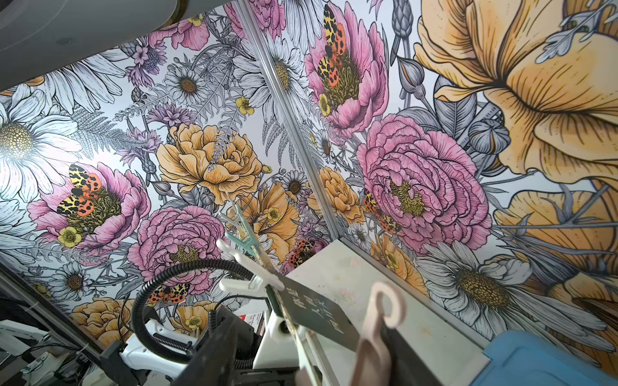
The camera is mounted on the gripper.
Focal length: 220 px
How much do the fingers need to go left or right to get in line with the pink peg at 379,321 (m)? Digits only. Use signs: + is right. +0.022
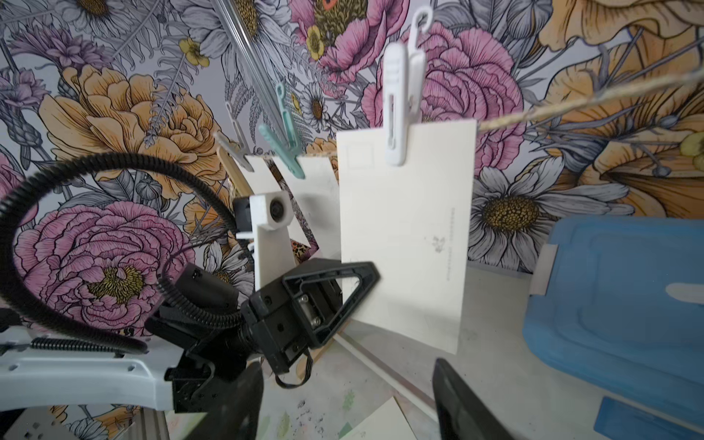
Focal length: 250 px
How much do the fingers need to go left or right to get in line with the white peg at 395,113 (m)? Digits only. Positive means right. +0.027
